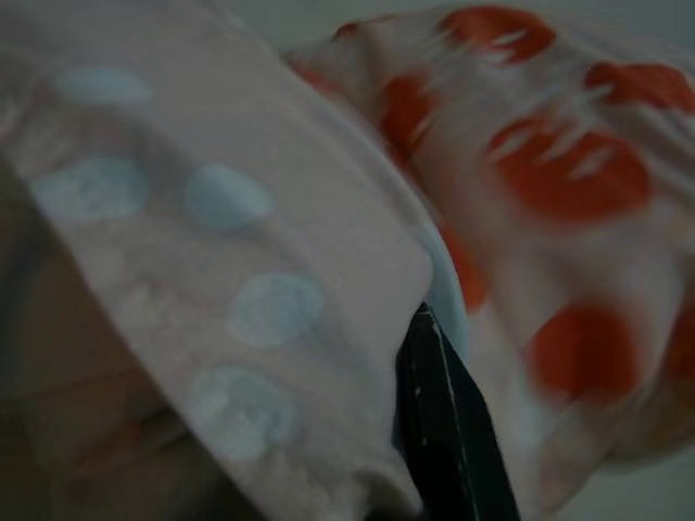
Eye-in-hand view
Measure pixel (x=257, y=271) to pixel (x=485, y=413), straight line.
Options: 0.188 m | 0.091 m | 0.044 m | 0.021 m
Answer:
0.044 m
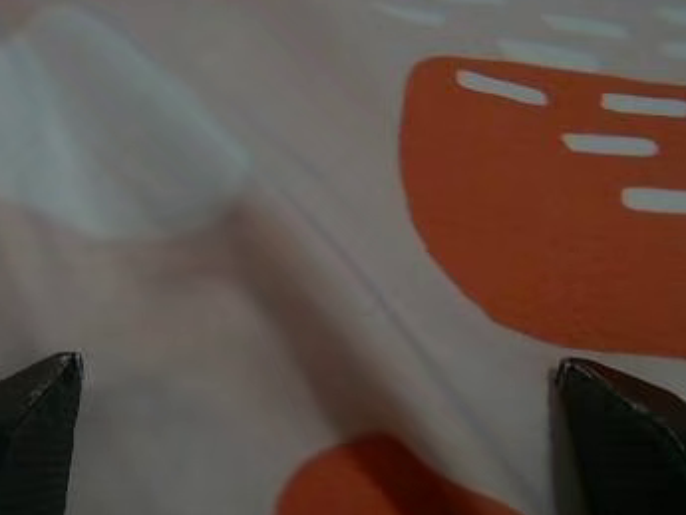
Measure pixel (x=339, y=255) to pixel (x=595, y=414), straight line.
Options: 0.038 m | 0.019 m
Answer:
0.038 m
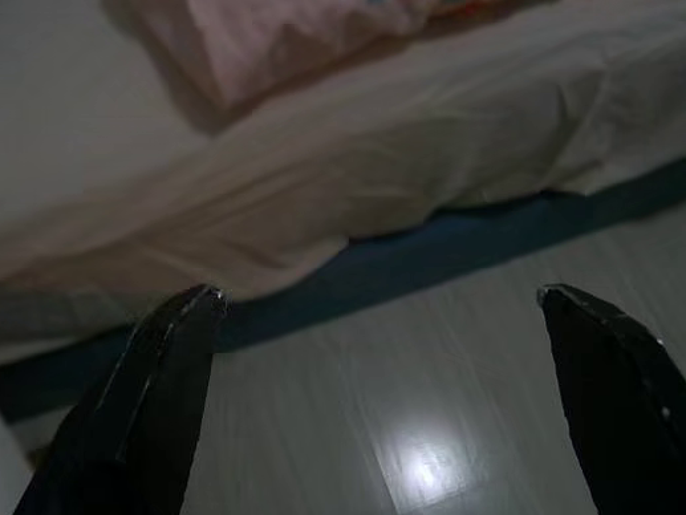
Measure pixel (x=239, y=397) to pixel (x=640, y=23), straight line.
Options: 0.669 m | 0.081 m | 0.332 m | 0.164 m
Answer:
0.669 m
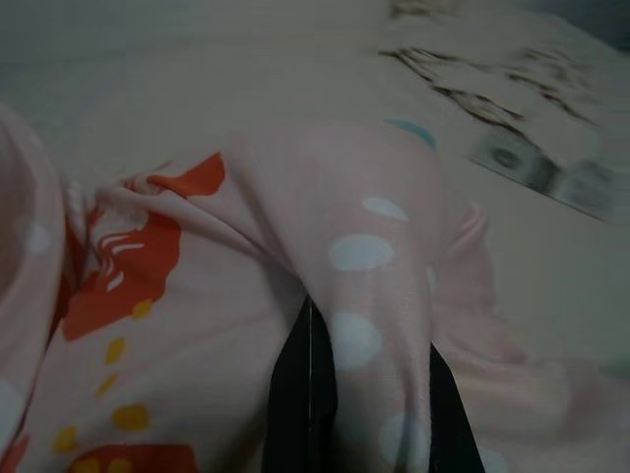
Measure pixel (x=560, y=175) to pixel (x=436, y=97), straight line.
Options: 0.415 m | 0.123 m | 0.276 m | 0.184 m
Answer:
0.276 m
